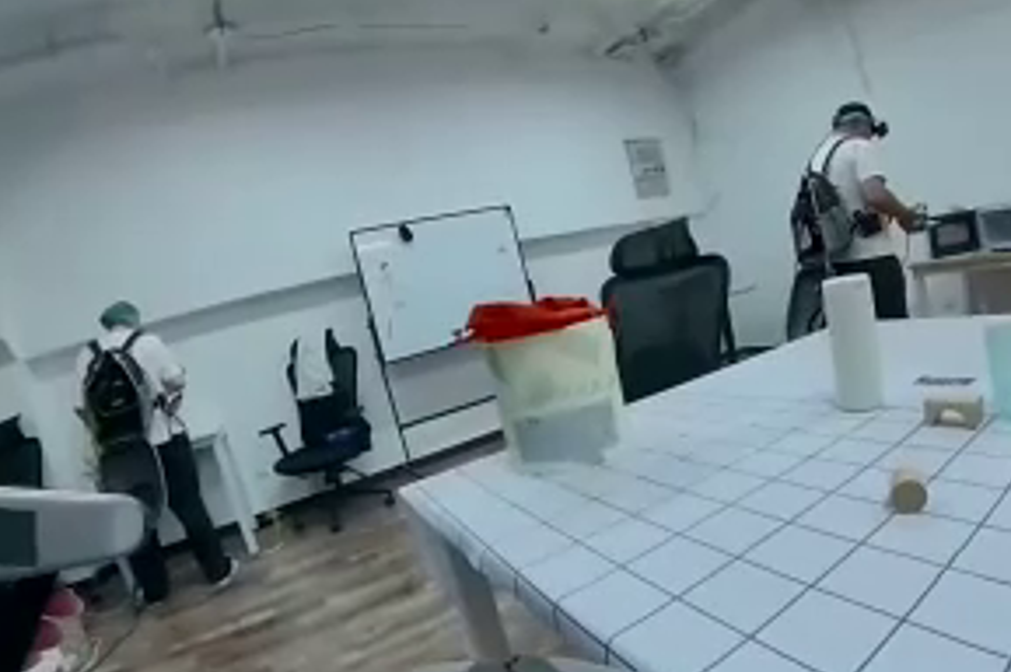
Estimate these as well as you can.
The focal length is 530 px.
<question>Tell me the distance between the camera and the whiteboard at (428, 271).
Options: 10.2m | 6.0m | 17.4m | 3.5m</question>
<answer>3.5m</answer>
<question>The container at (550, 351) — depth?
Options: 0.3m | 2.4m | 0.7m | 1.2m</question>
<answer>0.7m</answer>
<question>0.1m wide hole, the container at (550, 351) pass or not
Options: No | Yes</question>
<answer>No</answer>
